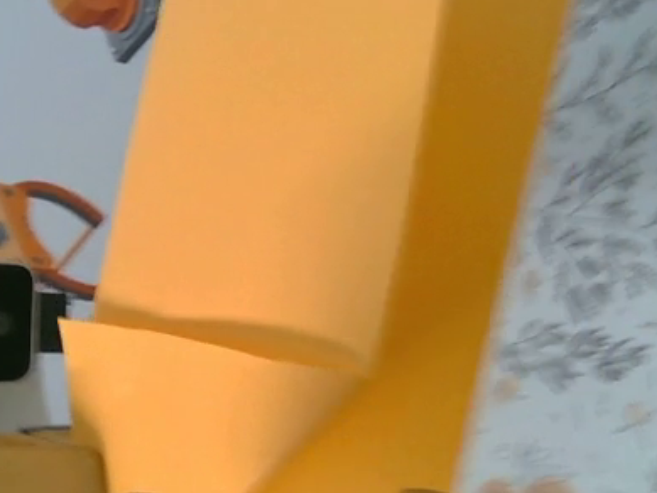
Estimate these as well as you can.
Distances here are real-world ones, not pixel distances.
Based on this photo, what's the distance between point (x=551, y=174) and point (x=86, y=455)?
31.9 centimeters.
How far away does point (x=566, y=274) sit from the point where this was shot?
36.8 centimeters.
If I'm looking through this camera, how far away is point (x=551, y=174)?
39.3 centimeters.
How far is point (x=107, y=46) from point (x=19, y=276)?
52.6 centimeters.
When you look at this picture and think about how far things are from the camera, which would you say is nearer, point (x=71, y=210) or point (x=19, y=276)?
Point (x=19, y=276).
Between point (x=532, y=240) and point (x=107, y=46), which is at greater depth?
Point (x=107, y=46).
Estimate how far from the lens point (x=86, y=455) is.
14.6 centimeters.
